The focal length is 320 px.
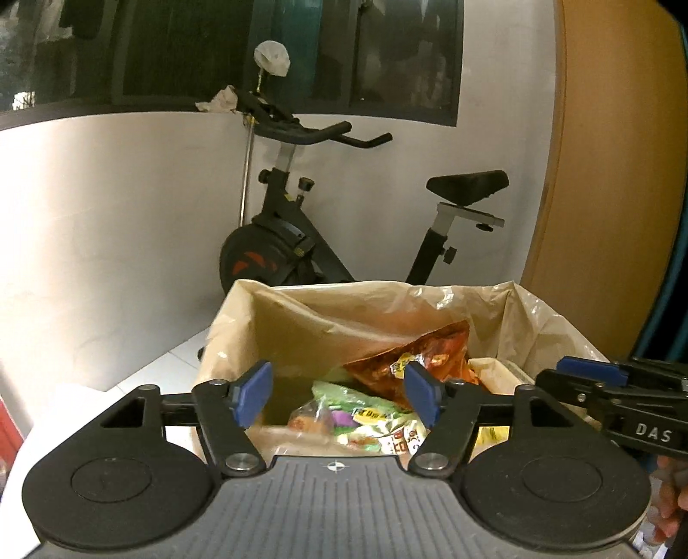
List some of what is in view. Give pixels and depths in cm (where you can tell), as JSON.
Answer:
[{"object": "black exercise bike", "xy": [292, 241], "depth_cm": 110.8}, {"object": "green snack pack", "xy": [344, 413]}, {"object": "beige plastic bag", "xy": [241, 301], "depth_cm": 26.0}, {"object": "orange snack bag", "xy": [421, 348], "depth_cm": 28.6}, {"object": "wooden panel", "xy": [601, 172], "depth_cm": 40.4}]

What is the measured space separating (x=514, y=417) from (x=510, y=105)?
1.20 metres

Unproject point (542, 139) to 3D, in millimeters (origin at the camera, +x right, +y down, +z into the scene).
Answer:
(714, -523, 875)

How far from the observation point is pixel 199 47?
1031 millimetres

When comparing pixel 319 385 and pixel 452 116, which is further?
pixel 452 116

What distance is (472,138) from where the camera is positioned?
994 millimetres

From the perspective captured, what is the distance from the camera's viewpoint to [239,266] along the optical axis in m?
1.27

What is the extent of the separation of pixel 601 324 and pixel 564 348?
0.42m

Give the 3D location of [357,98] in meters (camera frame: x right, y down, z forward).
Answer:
(0.082, -0.823, 1.218)

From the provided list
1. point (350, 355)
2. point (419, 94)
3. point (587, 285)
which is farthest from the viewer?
point (419, 94)

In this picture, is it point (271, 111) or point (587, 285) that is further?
point (271, 111)

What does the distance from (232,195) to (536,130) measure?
4.222 feet

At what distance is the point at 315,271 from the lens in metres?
1.17

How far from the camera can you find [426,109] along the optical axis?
1062 millimetres

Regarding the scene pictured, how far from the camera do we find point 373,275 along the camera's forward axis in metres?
1.35

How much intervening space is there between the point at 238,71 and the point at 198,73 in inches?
10.46

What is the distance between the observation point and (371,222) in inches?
50.05

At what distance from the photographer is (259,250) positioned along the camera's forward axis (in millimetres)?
1191
